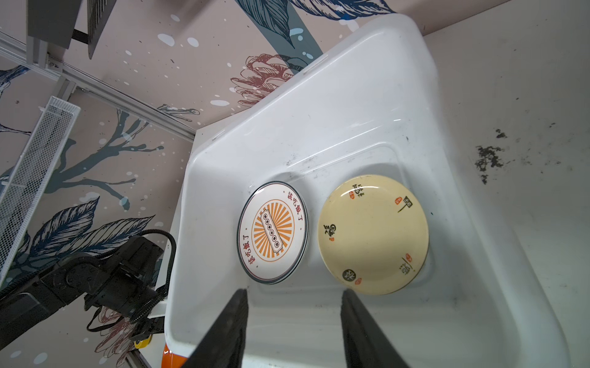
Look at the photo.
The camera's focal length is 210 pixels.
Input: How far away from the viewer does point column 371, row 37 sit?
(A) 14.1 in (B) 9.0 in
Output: (B) 9.0 in
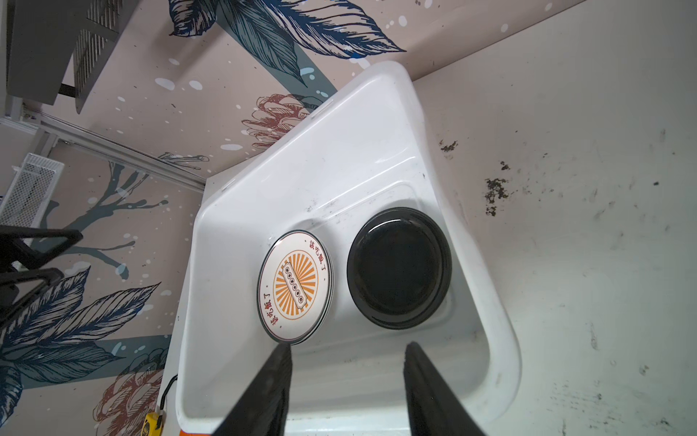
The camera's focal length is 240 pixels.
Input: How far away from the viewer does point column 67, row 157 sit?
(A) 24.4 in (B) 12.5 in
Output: (A) 24.4 in
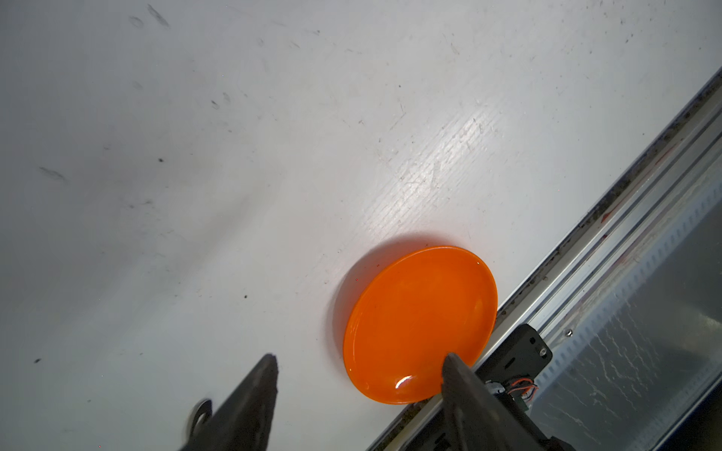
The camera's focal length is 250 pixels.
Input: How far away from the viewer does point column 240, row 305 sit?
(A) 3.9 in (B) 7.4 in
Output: (B) 7.4 in
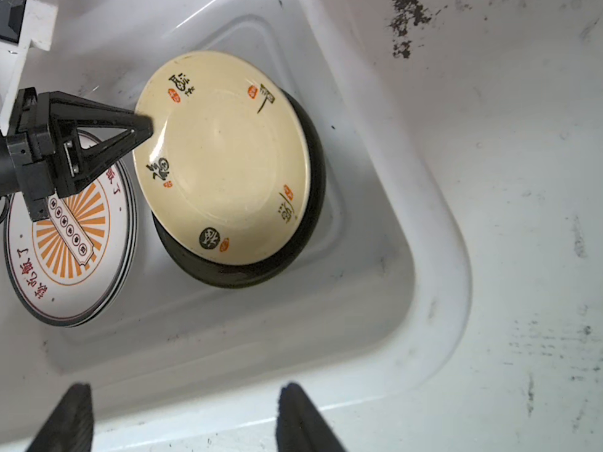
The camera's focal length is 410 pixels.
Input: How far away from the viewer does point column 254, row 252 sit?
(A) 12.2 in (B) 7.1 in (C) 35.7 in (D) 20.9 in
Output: (A) 12.2 in
